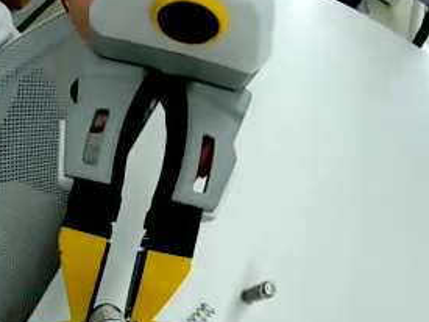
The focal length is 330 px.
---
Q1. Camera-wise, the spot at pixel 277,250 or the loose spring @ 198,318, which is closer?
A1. The loose spring @ 198,318.

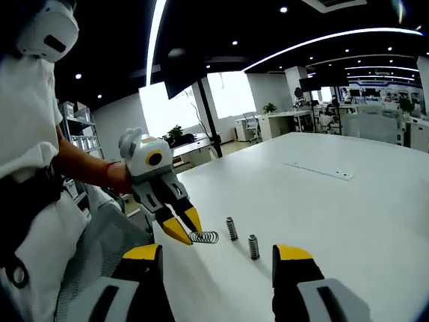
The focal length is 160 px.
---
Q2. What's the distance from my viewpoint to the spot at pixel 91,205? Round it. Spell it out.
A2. Seventy-five centimetres.

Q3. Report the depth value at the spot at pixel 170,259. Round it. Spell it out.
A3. Twenty-nine centimetres.

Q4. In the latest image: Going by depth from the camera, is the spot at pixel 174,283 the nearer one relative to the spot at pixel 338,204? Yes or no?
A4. Yes.

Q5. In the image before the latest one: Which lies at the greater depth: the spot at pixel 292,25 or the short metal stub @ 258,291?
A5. The spot at pixel 292,25.

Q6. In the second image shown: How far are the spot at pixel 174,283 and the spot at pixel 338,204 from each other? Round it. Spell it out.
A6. Forty-one centimetres.

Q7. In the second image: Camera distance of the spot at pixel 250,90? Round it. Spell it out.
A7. Five hundred thirty-one centimetres.

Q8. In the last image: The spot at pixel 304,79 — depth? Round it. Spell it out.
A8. Two hundred eighty-two centimetres.

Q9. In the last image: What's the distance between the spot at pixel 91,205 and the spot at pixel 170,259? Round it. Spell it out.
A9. Eighty-three centimetres.

